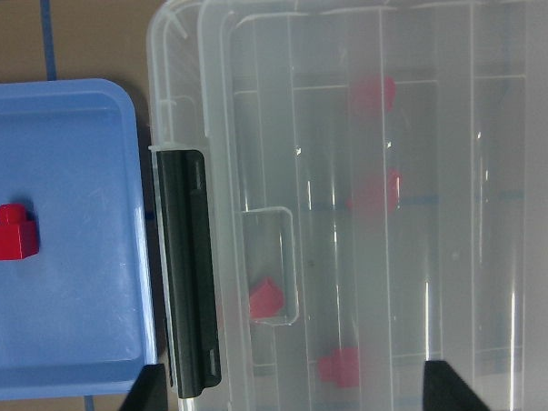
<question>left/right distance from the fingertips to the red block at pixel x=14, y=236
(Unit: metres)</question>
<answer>Left by 0.265 m</answer>
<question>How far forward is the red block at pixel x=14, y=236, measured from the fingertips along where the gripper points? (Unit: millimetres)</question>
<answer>Approximately 274 mm</answer>
